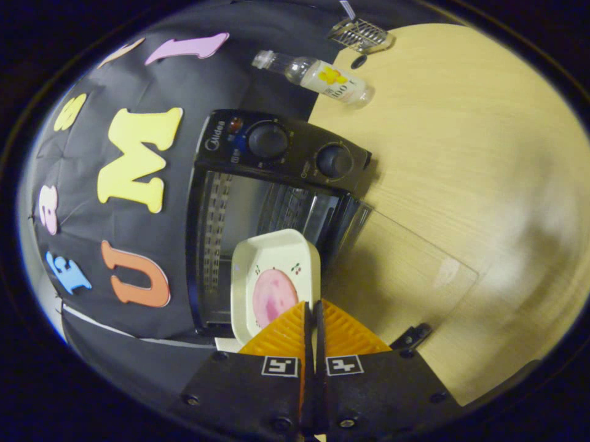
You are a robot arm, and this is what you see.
Input: If I'm looking through this camera, how far away is the point at (x=168, y=298)?
A: 57.1 cm B: 34.7 cm C: 21.1 cm
Output: A
Input: depth of the point at (x=396, y=315)
A: 25.7 cm B: 16.9 cm C: 39.0 cm
Output: B
Input: which one closer to camera, the point at (x=304, y=148) or the point at (x=285, y=105)?
A: the point at (x=304, y=148) B: the point at (x=285, y=105)
Output: A
Input: Distance of the point at (x=285, y=277) from the lens?
A: 17.5 cm B: 8.0 cm
Output: A
Input: The point at (x=355, y=153) is how far from the camera?
A: 12.2 cm B: 7.7 cm C: 19.2 cm
Output: C
Input: Say the depth of the point at (x=203, y=204).
A: 17.2 cm B: 26.2 cm C: 39.9 cm D: 60.9 cm
Output: A
